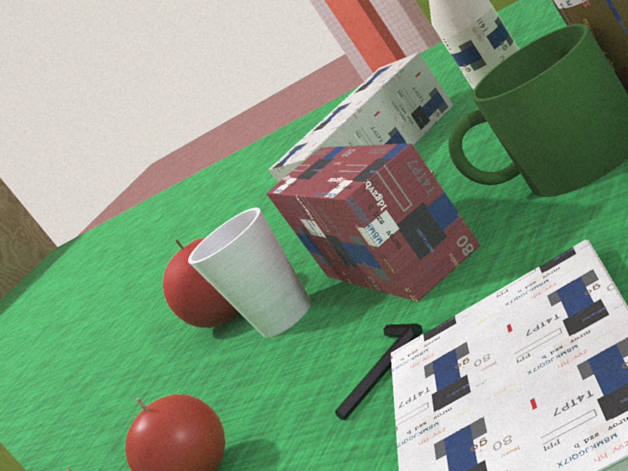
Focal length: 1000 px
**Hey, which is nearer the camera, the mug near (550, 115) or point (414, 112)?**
mug near (550, 115)

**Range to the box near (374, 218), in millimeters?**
675

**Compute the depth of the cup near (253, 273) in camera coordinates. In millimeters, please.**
778

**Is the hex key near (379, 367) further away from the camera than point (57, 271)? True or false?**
False.

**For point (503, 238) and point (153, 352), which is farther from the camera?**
point (153, 352)

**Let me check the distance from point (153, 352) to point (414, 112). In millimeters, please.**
353

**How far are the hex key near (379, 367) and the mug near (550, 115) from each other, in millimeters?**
203

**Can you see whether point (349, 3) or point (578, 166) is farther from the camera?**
point (349, 3)

